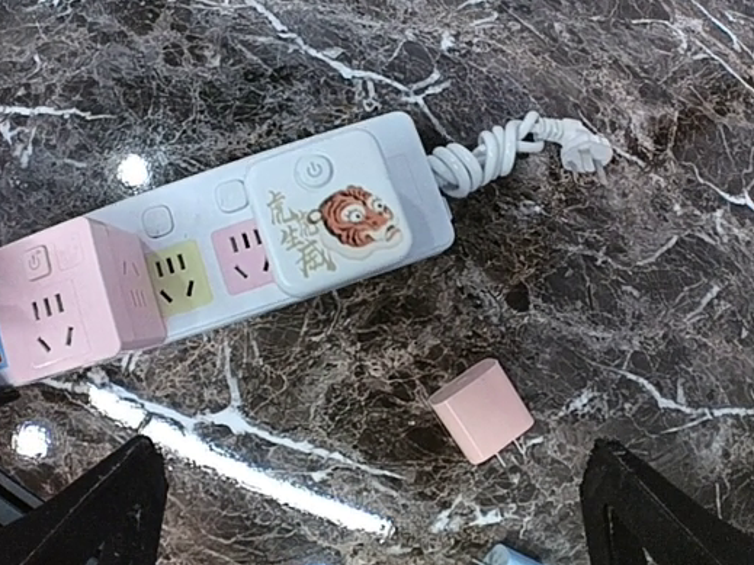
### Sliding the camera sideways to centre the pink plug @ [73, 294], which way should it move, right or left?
left

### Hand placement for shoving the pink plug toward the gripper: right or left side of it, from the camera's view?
left

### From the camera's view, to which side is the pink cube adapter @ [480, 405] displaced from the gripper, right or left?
right

